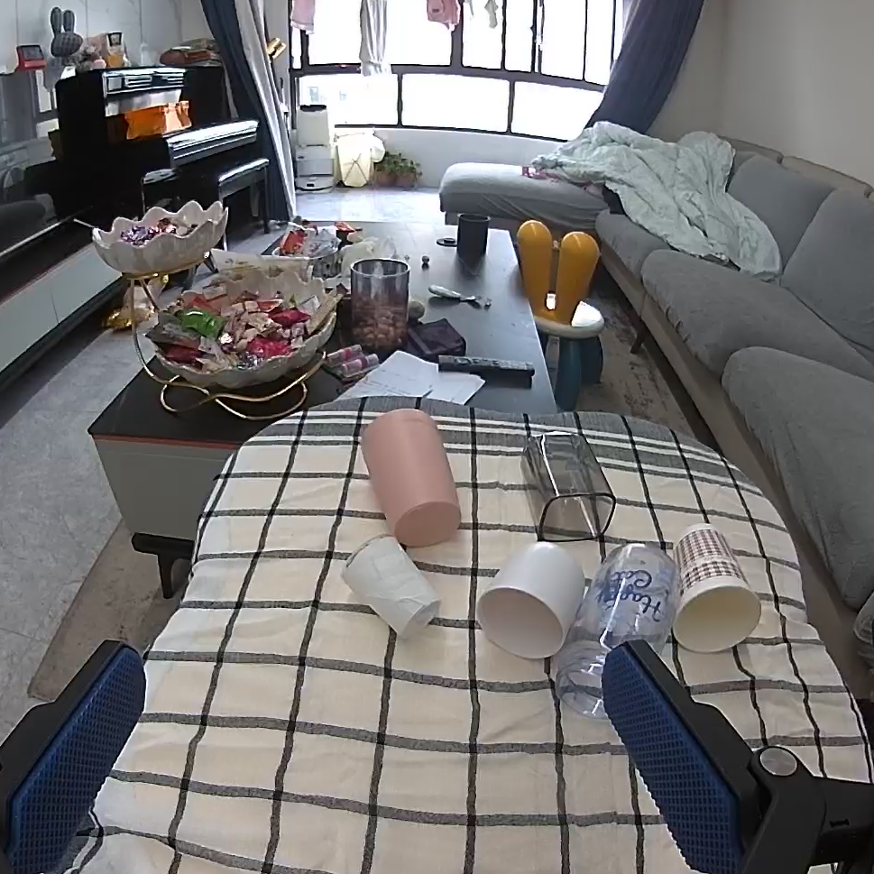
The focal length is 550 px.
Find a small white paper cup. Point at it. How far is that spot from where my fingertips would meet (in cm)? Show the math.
Where the fingertips would meet: at (372, 633), depth ≈ 13.1 cm
Small white paper cup: at (390, 584), depth ≈ 38.5 cm
Ahead = object depth − fingertip depth = 38.5 − 13.1 = 25.4 cm
Right of the fingertips ≈ 1.2 cm
Down from the fingertips ≈ 3.2 cm
Straight-line distance = √(ahead² + right² + down²) = √(25.4² + 1.2² + 3.2²) = 25.6 cm
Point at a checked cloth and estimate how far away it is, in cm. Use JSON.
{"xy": [381, 778], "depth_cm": 31.5}
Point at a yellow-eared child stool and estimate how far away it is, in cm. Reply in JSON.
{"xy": [565, 309], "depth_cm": 137.1}
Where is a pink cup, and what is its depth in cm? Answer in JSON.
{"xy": [409, 476], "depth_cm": 44.7}
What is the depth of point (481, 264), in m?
1.316
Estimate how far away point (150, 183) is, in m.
2.019
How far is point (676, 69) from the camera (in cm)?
214.2
